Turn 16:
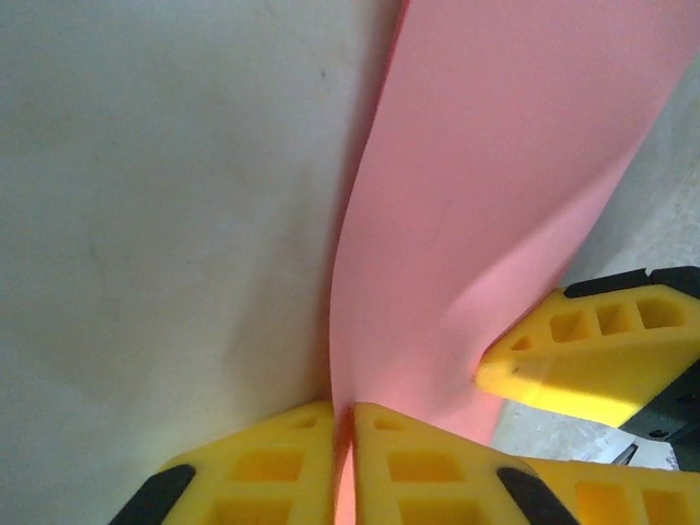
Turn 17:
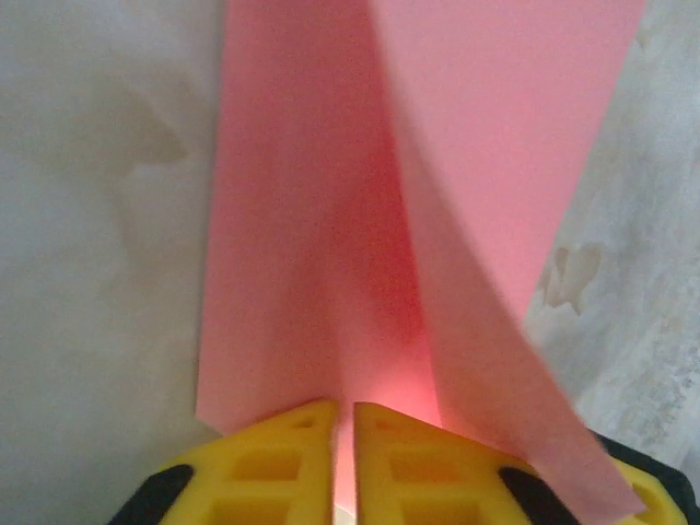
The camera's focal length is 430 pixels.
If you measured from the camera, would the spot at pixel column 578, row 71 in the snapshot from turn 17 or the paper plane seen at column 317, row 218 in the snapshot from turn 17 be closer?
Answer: the paper plane seen at column 317, row 218 in the snapshot from turn 17
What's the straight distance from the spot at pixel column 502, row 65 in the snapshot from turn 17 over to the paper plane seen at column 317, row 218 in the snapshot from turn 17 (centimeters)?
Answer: 5.5 centimeters
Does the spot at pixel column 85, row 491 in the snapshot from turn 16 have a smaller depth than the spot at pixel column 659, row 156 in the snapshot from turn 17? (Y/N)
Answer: Y
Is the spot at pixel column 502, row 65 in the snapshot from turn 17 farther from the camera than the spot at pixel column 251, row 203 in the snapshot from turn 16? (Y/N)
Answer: Y
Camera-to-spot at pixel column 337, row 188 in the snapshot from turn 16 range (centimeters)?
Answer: 7.1 centimeters
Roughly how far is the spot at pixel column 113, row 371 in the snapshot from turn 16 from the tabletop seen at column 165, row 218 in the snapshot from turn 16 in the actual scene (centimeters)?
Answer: 2.3 centimeters
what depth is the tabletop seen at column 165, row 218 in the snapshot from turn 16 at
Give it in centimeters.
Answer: 5.5 centimeters
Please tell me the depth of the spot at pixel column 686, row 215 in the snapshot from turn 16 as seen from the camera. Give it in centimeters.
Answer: 23.6 centimeters
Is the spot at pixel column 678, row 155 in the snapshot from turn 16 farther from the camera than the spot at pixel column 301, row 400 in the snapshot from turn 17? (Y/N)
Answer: Y
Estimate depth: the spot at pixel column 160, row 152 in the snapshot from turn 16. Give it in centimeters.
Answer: 5.2 centimeters
